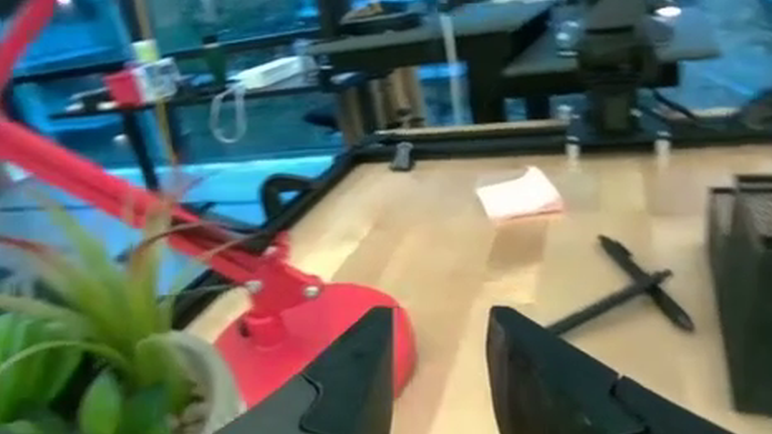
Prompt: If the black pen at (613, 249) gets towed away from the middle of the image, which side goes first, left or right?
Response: right

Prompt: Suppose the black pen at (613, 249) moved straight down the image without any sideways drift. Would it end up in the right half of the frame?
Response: yes

